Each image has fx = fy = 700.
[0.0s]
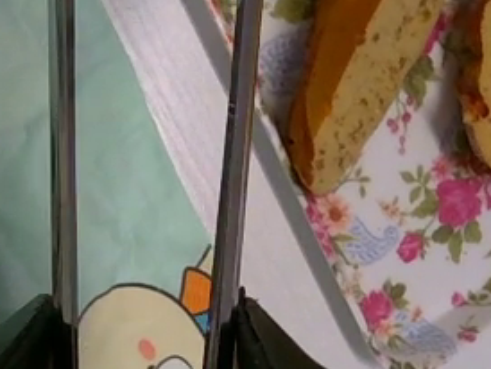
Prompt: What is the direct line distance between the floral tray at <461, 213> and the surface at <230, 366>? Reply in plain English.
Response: The vector from the floral tray at <461, 213> to the surface at <230, 366> has a length of 0.21 m.

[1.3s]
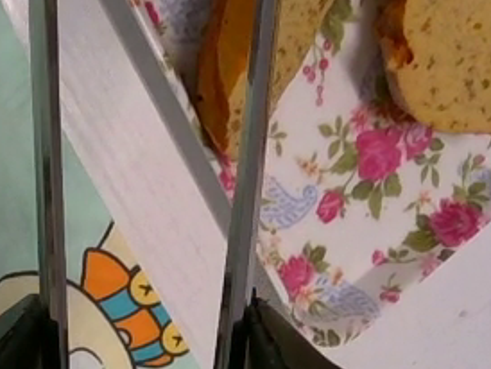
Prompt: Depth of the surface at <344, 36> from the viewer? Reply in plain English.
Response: The surface at <344, 36> lies at roughly 0.27 m from the camera.

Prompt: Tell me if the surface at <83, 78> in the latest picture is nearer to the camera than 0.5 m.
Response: yes

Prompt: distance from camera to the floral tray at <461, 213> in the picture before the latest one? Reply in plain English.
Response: The floral tray at <461, 213> in the picture before the latest one is at a depth of 0.32 m.

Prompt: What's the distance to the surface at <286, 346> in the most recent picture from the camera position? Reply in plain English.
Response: The surface at <286, 346> in the most recent picture lies at roughly 0.11 m from the camera.

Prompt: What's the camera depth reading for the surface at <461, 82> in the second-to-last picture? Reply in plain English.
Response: The surface at <461, 82> in the second-to-last picture appears at a camera distance of 0.30 m.

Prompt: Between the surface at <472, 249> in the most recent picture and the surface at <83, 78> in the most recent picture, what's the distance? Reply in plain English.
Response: Measured point to point, the surface at <472, 249> in the most recent picture and the surface at <83, 78> in the most recent picture are 0.21 m apart.

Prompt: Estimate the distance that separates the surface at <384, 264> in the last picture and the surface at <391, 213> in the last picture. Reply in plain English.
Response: The surface at <391, 213> in the last picture lies at a distance from the surface at <384, 264> in the last picture of about 0.02 m.

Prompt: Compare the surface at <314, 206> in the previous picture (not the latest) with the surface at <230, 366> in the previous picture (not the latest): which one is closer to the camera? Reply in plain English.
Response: Checking the surface at <314, 206> in the previous picture (not the latest) against the surface at <230, 366> in the previous picture (not the latest), the one with less depth is the surface at <230, 366> in the previous picture (not the latest).

